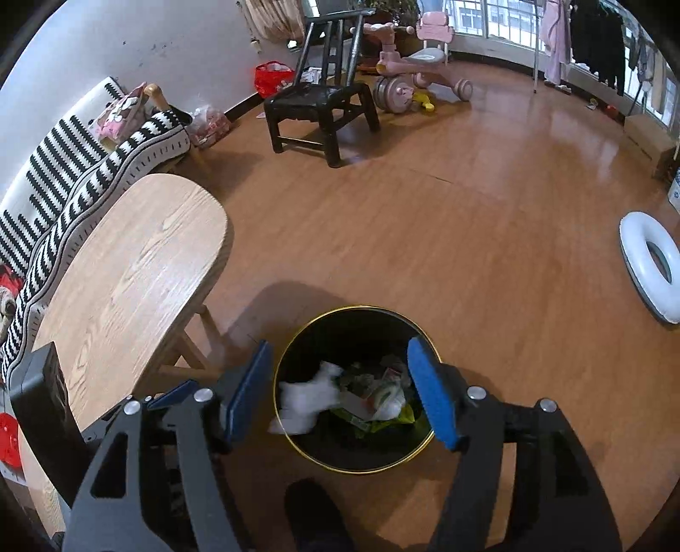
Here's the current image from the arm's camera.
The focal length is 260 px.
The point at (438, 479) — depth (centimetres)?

40.7 cm from the camera.

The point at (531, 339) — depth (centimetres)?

51.2 cm from the camera.

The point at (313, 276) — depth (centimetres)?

73.7 cm from the camera.

